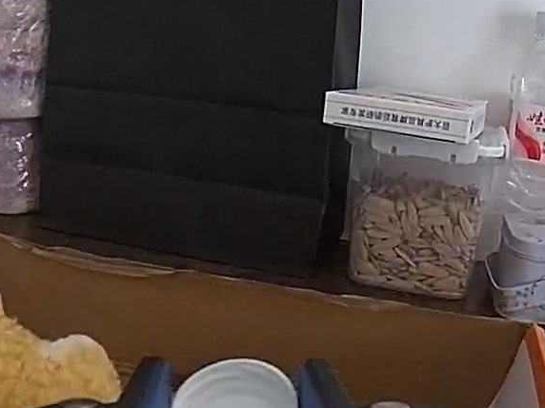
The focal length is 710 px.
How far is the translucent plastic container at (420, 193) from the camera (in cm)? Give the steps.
Actual size: about 10.2 cm
Opposite edges: (349, 213), (484, 213)
Apparent size = 484 - 349 = 135 px
Depth = focal length * actual size / apparent size = 710 * 10.2 / 135 = 53.6 cm
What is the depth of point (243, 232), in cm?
56.3
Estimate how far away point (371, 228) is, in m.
0.53
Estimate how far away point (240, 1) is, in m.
0.53
